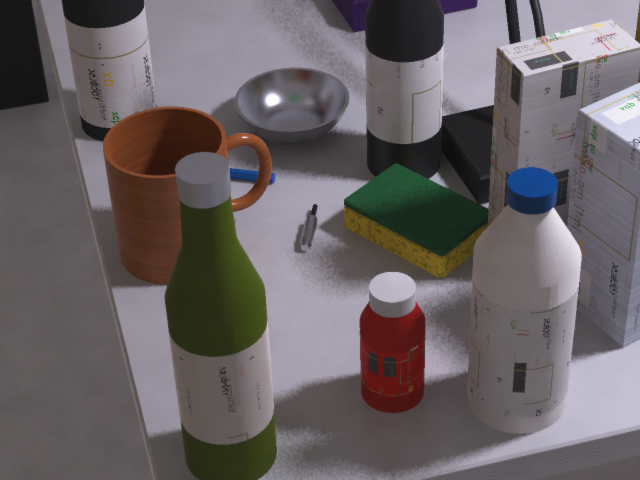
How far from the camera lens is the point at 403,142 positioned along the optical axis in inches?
45.70

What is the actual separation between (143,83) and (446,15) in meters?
0.321

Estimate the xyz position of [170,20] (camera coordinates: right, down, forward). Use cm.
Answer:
(-14.1, -20.7, 139.7)

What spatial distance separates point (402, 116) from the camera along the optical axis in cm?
114.5

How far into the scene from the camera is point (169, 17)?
1.401 meters

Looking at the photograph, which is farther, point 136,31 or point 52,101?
point 52,101

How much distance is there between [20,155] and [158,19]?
109.1 cm

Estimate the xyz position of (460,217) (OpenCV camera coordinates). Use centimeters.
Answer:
(10.5, -1.7, 110.7)

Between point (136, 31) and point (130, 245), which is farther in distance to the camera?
point (136, 31)

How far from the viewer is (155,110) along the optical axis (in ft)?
3.620

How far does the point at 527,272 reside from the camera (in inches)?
35.12

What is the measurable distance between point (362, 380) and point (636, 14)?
21.99 inches

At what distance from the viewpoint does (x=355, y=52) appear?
4.405 ft

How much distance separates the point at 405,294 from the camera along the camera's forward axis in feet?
3.094

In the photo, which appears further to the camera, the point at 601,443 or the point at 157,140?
the point at 157,140

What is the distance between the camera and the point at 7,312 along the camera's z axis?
213.3cm

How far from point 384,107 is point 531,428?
29.9 cm
